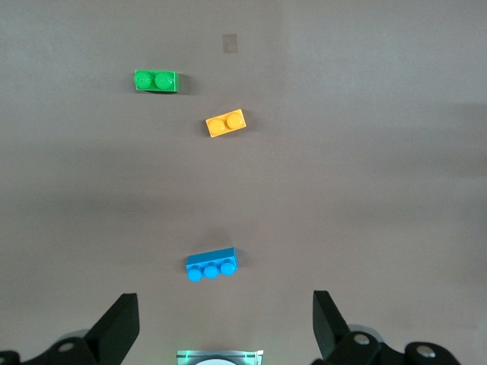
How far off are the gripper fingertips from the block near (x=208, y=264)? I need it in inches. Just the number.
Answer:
16.0
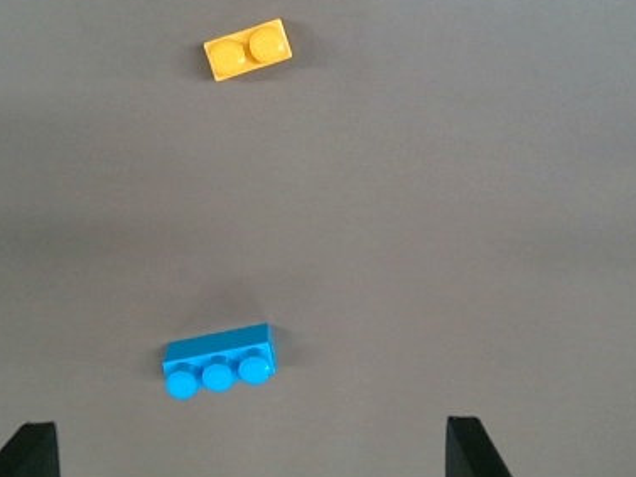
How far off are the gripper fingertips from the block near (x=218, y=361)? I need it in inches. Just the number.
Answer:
16.0
